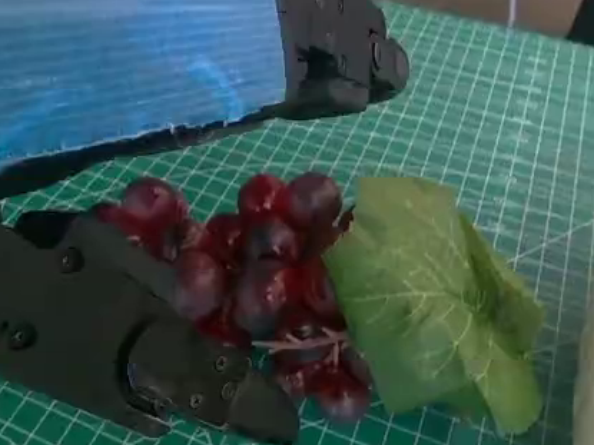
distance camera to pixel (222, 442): 18 centimetres
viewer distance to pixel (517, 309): 15 centimetres
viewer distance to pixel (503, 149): 28 centimetres
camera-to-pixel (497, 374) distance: 14 centimetres
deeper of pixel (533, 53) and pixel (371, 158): pixel (533, 53)
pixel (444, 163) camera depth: 27 centimetres
